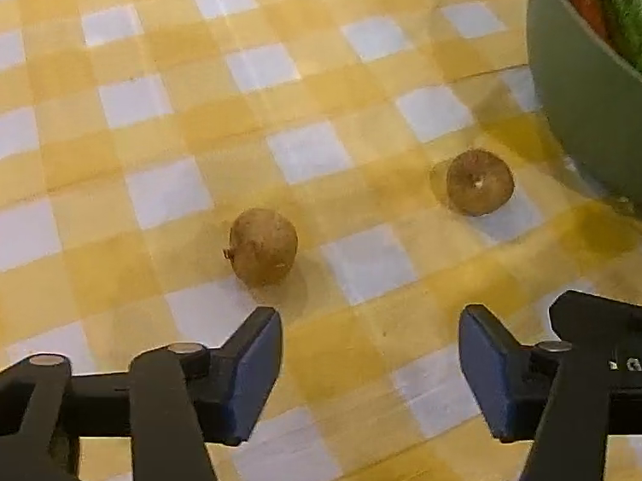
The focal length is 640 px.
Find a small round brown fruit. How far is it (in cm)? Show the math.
Position in the image: (264, 246)
Edges: (252, 289), (271, 209)
Apparent size = √((271 - 252)² + (289 - 209)²) = 82 px
Physical size ≈ 3.0 cm
Distance = focal length · physical size / apparent size = 640 · 3.0 / 82 = 23.4 cm
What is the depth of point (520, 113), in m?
0.303
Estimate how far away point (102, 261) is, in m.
0.222
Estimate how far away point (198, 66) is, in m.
0.290
